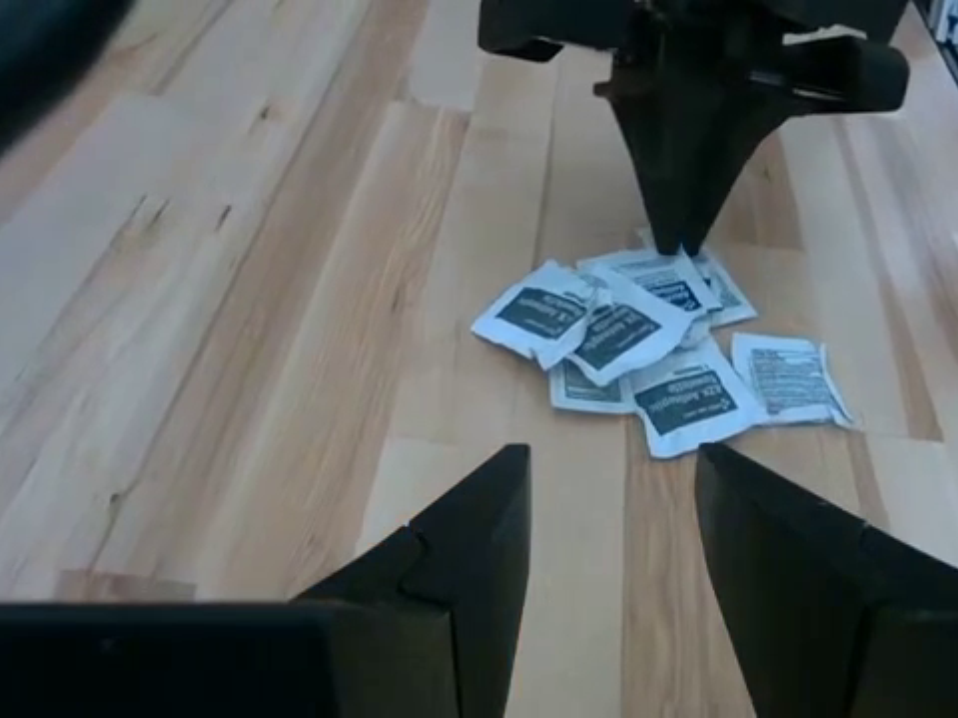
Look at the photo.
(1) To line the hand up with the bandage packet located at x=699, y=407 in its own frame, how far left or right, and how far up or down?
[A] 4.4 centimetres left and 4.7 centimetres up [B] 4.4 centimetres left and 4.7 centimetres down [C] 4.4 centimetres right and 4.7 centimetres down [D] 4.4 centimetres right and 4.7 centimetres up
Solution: [C]
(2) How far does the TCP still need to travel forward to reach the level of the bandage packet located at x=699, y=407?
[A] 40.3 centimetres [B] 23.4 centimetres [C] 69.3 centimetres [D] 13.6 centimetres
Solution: [D]
